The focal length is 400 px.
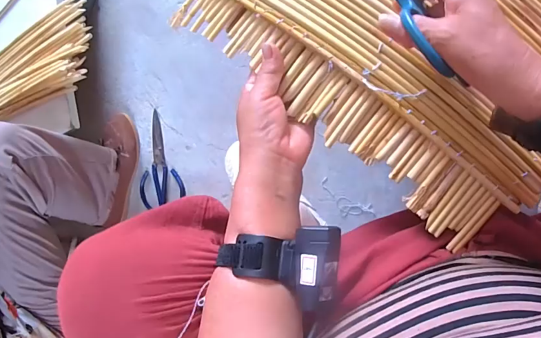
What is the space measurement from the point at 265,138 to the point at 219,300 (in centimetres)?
14.3

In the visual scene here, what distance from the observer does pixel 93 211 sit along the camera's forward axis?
0.70m

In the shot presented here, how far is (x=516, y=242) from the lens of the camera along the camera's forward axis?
0.32 m

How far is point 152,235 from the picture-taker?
0.35m

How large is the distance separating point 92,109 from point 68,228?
0.37 m

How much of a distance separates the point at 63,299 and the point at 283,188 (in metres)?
0.23

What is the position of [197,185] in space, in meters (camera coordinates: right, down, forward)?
(-0.142, 0.030, 0.762)

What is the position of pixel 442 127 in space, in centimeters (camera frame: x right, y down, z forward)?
(15.3, -4.1, 33.3)

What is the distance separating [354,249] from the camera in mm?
387

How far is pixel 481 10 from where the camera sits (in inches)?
8.44

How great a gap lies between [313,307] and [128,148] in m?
0.59

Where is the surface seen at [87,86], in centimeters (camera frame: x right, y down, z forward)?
(-42.6, -19.8, 83.9)

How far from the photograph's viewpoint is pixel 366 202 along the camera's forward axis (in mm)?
675

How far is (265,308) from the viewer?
30.4 centimetres

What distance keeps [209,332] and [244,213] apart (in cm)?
10.6

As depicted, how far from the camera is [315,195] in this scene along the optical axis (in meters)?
0.70

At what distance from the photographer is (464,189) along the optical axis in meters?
0.34
